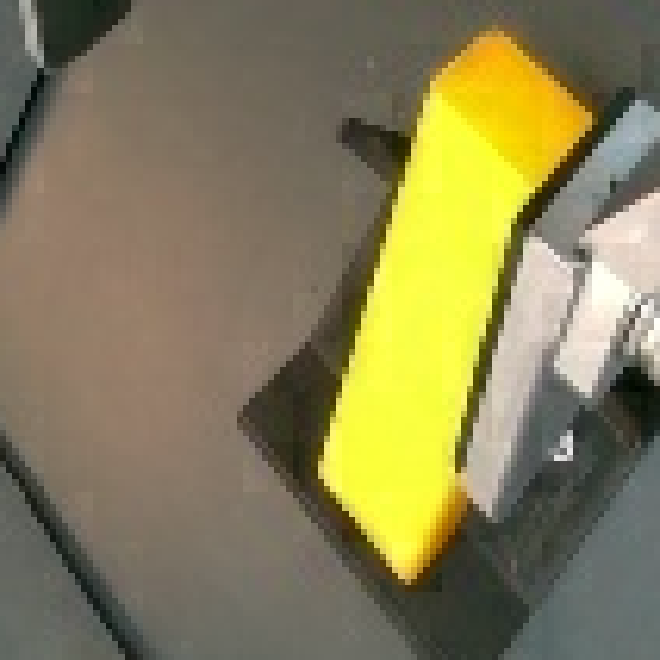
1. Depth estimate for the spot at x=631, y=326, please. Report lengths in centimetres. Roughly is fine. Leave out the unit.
11
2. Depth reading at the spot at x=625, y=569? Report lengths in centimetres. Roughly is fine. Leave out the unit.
36
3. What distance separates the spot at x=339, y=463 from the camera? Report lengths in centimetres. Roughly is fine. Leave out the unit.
36
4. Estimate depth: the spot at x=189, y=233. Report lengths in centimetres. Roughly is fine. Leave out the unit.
44
